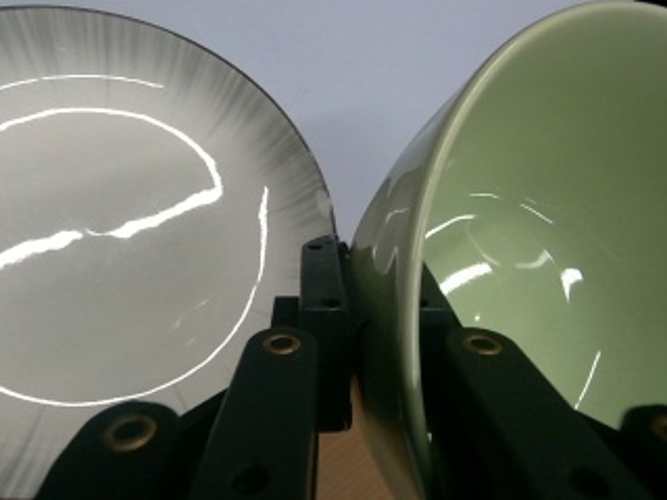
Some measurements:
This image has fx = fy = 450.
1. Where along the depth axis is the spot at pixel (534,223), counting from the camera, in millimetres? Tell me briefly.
The spot at pixel (534,223) has a depth from the camera of 175 millimetres.
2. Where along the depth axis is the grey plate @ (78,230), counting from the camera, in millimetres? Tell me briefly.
The grey plate @ (78,230) has a depth from the camera of 174 millimetres.
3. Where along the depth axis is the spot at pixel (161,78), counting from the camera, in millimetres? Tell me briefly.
The spot at pixel (161,78) has a depth from the camera of 198 millimetres.
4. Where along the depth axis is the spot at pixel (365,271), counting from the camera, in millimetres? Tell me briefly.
The spot at pixel (365,271) has a depth from the camera of 92 millimetres.
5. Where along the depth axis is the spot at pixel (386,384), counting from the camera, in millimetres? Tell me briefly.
The spot at pixel (386,384) has a depth from the camera of 77 millimetres.
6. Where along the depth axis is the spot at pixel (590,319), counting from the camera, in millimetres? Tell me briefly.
The spot at pixel (590,319) has a depth from the camera of 174 millimetres.
